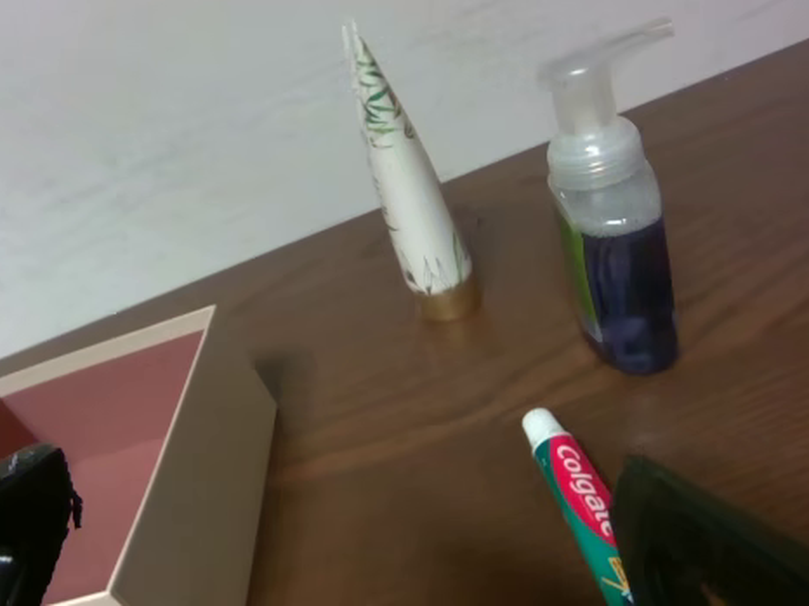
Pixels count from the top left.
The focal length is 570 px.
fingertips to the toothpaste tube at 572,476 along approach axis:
11.8 centimetres
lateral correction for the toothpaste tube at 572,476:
right
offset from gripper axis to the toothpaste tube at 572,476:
right by 10.4 centimetres, down by 10.4 centimetres
